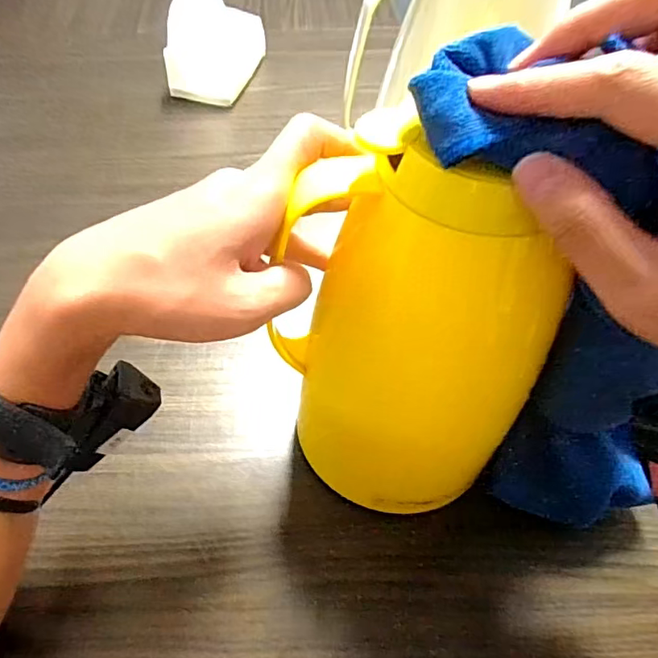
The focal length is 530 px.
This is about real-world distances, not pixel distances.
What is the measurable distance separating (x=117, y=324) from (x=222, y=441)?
0.224 m

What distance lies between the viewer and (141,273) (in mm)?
230

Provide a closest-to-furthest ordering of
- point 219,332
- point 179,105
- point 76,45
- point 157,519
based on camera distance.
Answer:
point 219,332
point 157,519
point 179,105
point 76,45

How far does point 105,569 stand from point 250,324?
23.4 cm

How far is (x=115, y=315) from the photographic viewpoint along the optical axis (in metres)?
0.225

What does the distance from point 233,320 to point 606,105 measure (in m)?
0.155

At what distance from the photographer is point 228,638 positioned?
32.8 cm

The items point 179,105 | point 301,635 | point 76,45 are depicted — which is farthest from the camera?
point 76,45

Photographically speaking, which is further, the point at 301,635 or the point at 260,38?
the point at 260,38

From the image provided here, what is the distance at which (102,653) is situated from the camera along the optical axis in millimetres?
309

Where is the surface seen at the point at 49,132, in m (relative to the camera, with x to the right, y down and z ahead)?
(-0.374, -0.255, 0.696)

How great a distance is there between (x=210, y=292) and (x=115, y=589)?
243mm

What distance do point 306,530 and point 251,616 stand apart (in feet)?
0.240

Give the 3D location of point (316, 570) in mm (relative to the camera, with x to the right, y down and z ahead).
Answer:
(-11, 176, 361)

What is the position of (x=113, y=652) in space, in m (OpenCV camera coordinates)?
(-0.145, 0.217, 0.311)

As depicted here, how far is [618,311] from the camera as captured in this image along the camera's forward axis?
0.668 feet

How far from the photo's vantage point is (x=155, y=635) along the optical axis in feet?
1.061

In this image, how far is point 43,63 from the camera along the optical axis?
2.608 feet

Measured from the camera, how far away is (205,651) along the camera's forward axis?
0.322m

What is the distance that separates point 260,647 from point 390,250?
26.8cm

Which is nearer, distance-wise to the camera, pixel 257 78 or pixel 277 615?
pixel 277 615

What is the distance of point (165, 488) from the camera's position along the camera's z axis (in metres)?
0.395

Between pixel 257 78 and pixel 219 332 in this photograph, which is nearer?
pixel 219 332
